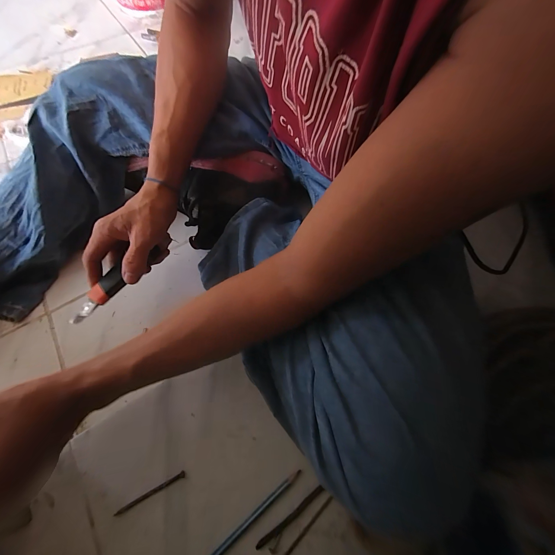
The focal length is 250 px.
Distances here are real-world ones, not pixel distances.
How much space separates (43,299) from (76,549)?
33.3 centimetres

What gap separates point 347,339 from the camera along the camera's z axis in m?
0.215

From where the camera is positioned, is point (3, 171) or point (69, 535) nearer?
point (69, 535)

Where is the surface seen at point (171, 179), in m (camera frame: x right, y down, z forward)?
(-0.143, -0.133, 0.343)

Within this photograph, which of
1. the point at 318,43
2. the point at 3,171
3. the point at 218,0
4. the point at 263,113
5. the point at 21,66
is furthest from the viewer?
the point at 21,66

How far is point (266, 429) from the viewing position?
0.314 meters

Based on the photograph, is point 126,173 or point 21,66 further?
point 21,66

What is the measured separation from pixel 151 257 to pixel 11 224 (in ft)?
0.730

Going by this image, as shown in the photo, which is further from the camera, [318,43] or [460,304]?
[460,304]

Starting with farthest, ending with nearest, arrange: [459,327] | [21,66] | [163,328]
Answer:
[21,66] > [163,328] > [459,327]

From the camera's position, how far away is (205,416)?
31.7cm

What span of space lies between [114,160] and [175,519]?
0.488m

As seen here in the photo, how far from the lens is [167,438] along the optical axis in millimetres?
306

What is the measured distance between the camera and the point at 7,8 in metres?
0.855

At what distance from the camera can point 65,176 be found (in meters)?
0.380

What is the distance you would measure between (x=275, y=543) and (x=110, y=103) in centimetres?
58.5

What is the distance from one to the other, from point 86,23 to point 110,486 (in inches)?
50.18

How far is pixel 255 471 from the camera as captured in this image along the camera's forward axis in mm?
296

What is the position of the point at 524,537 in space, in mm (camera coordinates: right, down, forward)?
(170, 179, 174)

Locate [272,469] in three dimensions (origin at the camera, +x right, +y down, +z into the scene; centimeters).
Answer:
(-0.6, 22.4, 29.5)

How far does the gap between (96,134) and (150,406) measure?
38.8 cm

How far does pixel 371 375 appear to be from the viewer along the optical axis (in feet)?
0.637

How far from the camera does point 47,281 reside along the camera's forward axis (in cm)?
41.3
